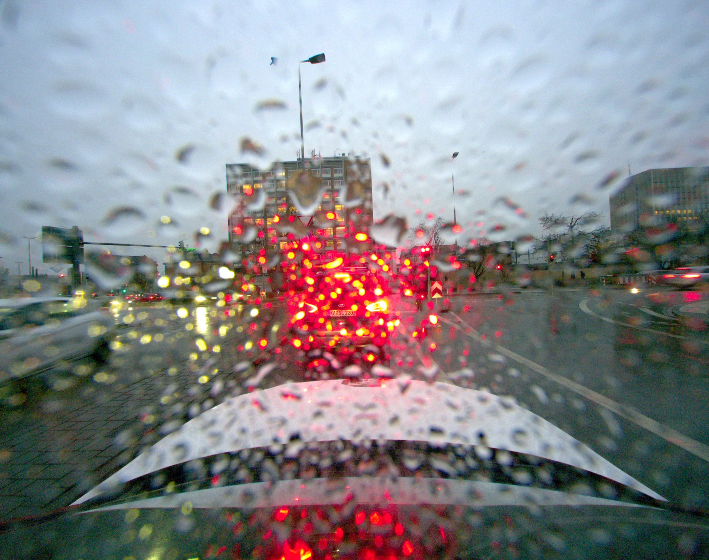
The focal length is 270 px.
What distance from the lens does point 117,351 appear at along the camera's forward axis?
5685mm

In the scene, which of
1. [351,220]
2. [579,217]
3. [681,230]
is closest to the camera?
[351,220]

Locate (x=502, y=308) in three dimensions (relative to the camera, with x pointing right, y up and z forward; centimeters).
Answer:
(635, -132, 1181)

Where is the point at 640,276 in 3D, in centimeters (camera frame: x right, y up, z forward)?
(2323, 14, 2192)

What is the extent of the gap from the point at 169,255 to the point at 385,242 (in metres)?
53.4

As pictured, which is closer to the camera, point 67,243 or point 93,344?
point 93,344

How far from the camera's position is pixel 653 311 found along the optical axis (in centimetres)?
993

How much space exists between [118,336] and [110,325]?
29 centimetres

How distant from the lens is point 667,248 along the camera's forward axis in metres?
44.6

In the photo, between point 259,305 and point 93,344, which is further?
point 259,305

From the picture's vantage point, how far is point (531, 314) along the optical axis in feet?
34.4

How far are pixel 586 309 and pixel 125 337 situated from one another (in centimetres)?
1539

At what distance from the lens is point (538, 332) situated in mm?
7049

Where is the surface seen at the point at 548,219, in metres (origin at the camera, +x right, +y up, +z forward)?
(32.43, 9.90, 45.58)

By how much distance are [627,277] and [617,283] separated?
0.82 m

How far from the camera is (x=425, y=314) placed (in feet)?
40.8

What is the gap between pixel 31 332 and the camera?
4.13 m

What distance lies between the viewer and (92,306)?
18.2 ft

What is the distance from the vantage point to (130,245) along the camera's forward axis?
69.9ft

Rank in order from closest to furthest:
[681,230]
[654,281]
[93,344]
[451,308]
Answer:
[93,344]
[451,308]
[654,281]
[681,230]

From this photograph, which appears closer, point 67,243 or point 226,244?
point 67,243

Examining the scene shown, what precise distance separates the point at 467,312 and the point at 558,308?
12.5ft

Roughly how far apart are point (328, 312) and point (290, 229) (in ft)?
28.7
